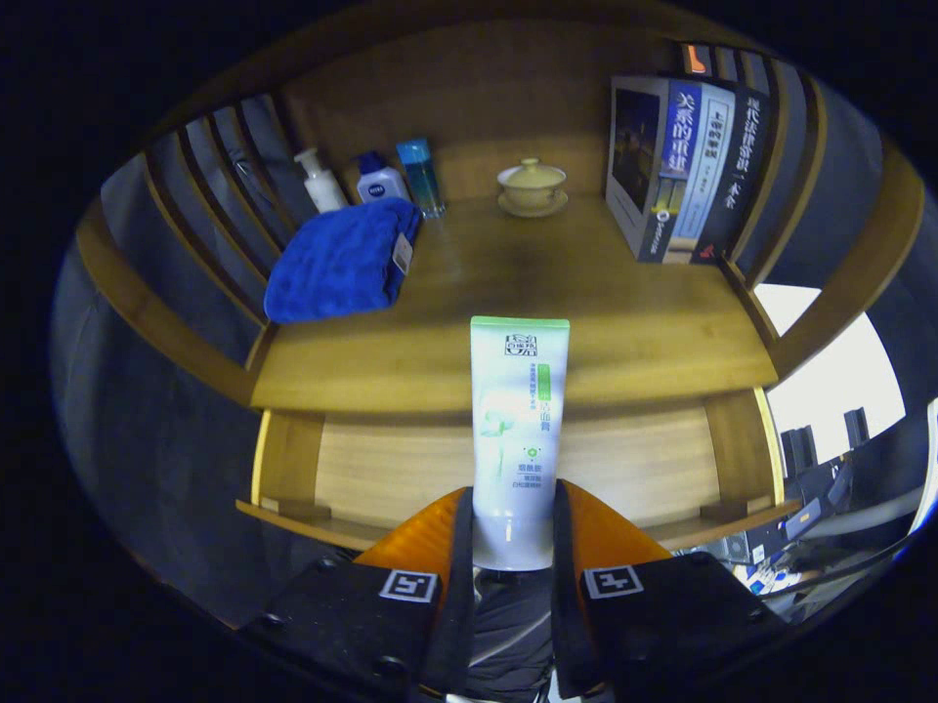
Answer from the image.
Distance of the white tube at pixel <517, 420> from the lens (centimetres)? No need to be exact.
12 centimetres

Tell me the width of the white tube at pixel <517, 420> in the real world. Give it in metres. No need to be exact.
0.03 metres

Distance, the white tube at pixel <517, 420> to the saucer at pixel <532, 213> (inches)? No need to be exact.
15 inches

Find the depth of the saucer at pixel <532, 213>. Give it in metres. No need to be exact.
0.39 metres

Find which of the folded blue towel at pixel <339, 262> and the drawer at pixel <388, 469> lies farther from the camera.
the drawer

